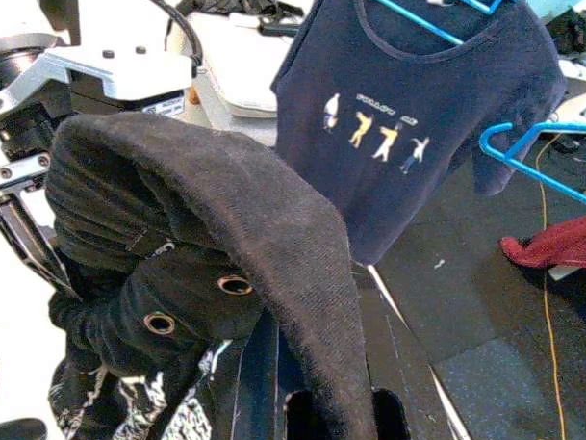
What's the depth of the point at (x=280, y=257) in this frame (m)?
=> 0.070
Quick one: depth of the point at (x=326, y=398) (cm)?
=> 6.1
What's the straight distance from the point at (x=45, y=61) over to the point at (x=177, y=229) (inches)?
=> 4.0
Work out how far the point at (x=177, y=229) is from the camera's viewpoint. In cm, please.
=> 10.9
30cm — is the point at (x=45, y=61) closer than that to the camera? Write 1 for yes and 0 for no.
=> 1
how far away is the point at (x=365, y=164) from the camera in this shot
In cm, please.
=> 68.6
